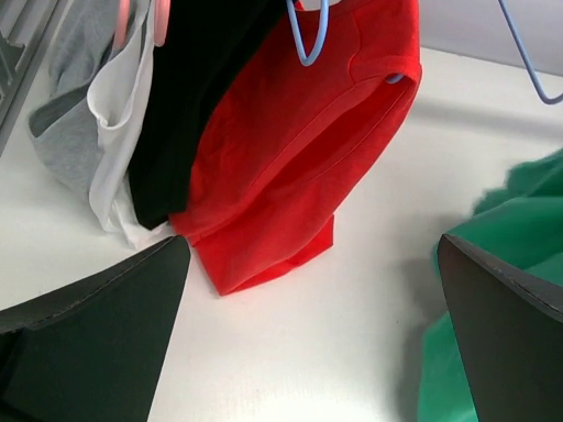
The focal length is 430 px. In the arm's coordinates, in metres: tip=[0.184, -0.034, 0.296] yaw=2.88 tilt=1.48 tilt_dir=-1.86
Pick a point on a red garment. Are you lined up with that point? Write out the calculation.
Red garment: at (296, 132)
Spot straight below the gripper: (233, 391)
Error right in the picture ≈ 0.009 m
Error up in the picture ≈ 0.126 m
Picture right, in the arm's axes = (cos(yaw), sin(yaw)) = (cos(2.88), sin(2.88)) = (-0.966, 0.259)
Picture up, in the arm's axes = (-sin(yaw), cos(yaw)) = (-0.259, -0.966)
Move = error right · picture right + error up · picture up = 0.009 · (-0.966, 0.259) + 0.126 · (-0.259, -0.966) = (-0.041, -0.119) m
Goal = tip + move = (0.184, -0.034) + (-0.041, -0.119) = (0.143, -0.153) m
Distance to move = √((-0.041)² + (-0.119)²) = 0.126 m
Lined up (within 0.02 m)? 0.126 ≥ 0.02, so no
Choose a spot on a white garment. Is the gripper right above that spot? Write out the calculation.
White garment: at (118, 95)
Spot straight below the gripper: (233, 391)
Error right in the picture ≈ -0.113 m
Error up in the picture ≈ 0.153 m
Picture right, in the arm's axes = (cos(yaw), sin(yaw)) = (cos(2.88), sin(2.88)) = (-0.966, 0.259)
Picture up, in the arm's axes = (-sin(yaw), cos(yaw)) = (-0.259, -0.966)
Move = error right · picture right + error up · picture up = -0.113 · (-0.966, 0.259) + 0.153 · (-0.259, -0.966) = (0.070, -0.177) m
Goal = tip + move = (0.184, -0.034) + (0.070, -0.177) = (0.254, -0.211) m
Distance to move = √(0.070² + (-0.177)²) = 0.190 m
Lined up (within 0.02 m)? 0.190 ≥ 0.02, so no
